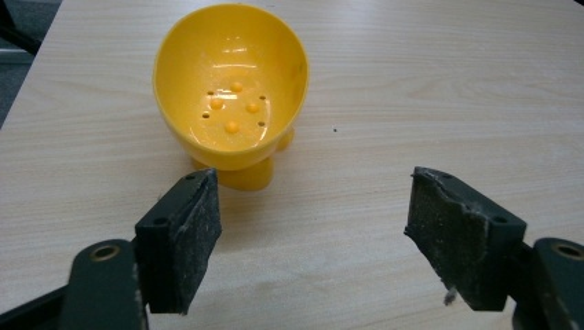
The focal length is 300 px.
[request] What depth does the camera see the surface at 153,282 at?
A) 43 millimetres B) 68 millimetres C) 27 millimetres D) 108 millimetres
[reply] B
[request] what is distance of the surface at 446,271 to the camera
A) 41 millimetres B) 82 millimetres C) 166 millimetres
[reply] B
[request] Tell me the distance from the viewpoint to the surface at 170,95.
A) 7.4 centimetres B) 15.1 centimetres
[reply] B
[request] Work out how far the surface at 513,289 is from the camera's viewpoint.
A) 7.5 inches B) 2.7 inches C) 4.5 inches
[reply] B
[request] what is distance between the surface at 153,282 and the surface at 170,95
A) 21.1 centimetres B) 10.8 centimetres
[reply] B
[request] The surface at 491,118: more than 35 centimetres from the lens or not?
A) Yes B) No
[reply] B
